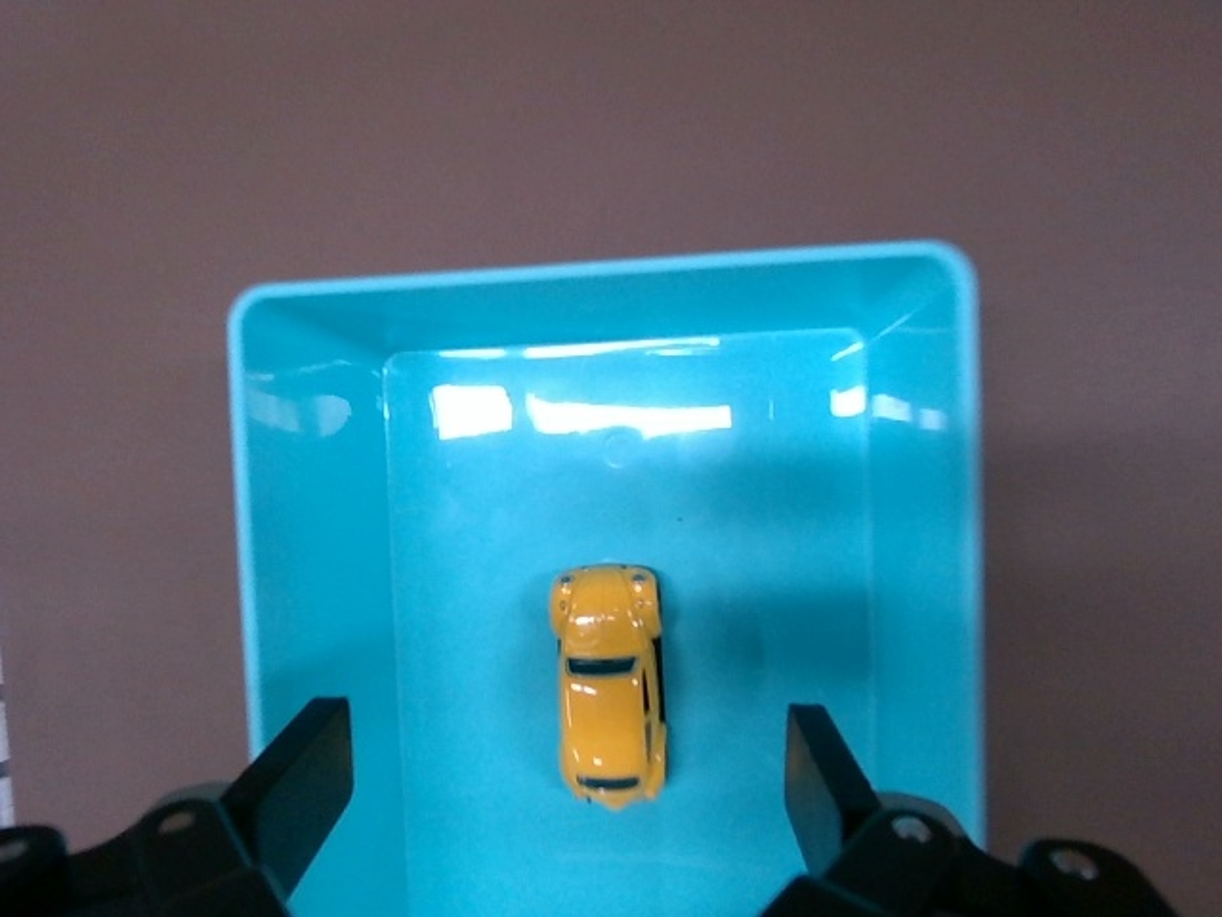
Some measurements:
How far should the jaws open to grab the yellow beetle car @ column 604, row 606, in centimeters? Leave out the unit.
4.4
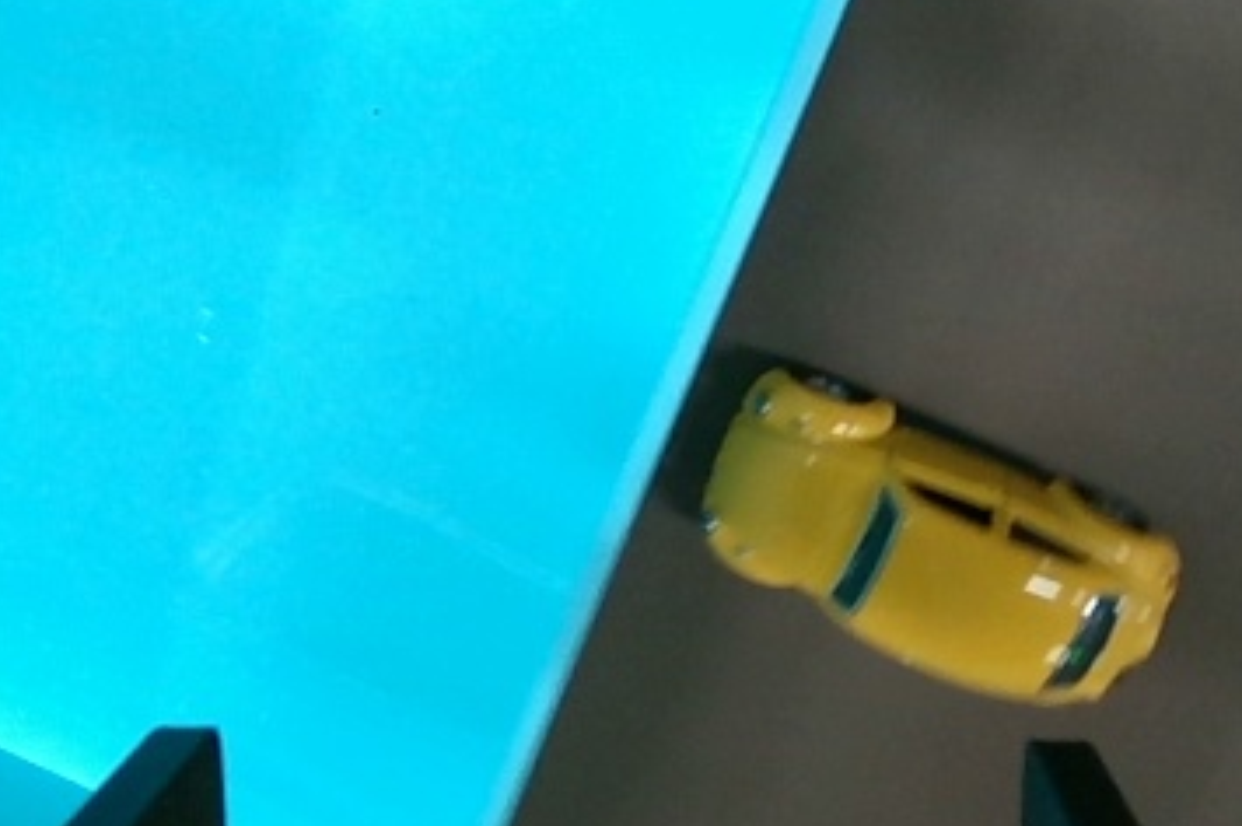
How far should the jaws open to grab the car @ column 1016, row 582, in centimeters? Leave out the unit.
5.2
